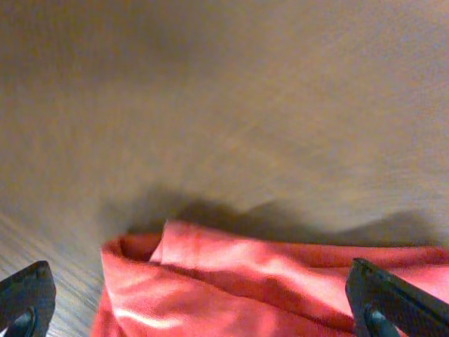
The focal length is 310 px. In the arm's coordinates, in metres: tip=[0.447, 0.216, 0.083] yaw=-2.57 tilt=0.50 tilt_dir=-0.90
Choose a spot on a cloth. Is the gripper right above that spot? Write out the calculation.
Cloth: at (200, 281)
Where the gripper would land: (208, 234)
Offset right in the image ≈ -0.005 m
Offset up in the image ≈ -0.026 m
Image right, in the arm's axes = (cos(yaw), sin(yaw)) = (cos(-2.57), sin(-2.57)) = (-0.841, -0.541)
Image up, in the arm's axes = (-sin(yaw), cos(yaw)) = (0.541, -0.841)
Move = offset right * image right + offset up * image up = -0.005 * (-0.841, -0.541) + (-0.026) * (0.541, -0.841) = (-0.010, 0.025) m
Goal = tip + move = (0.447, 0.216) + (-0.010, 0.025) = (0.437, 0.241) m
Distance to move = sqrt((-0.010)^2 + 0.025^2) = 0.027 m
Lined up (within 0.02 m)? 0.027 >= 0.02, so no
